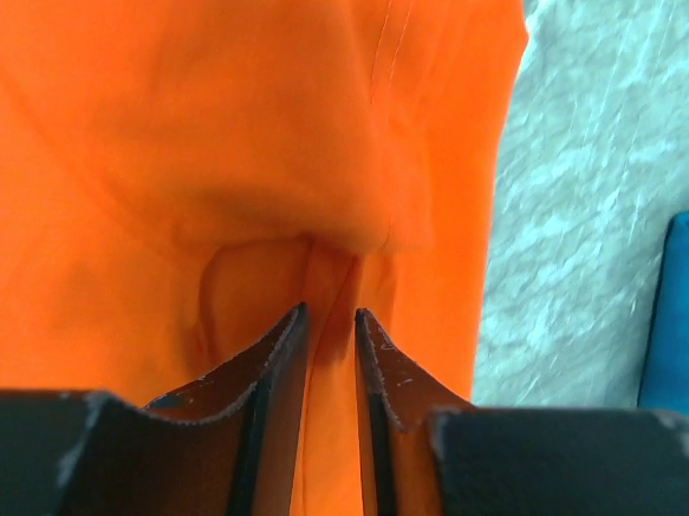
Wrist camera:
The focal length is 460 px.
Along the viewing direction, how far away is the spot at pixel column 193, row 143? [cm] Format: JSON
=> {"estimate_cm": 10.9}
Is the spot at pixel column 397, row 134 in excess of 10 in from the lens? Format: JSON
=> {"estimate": false}
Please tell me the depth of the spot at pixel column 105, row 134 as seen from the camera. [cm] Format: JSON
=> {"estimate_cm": 10.4}
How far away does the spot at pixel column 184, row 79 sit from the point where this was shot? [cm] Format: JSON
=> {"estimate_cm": 10.6}
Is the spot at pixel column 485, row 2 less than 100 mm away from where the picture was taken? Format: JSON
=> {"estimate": false}
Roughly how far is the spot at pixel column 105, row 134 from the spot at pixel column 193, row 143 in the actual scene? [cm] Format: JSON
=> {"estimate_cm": 1.9}
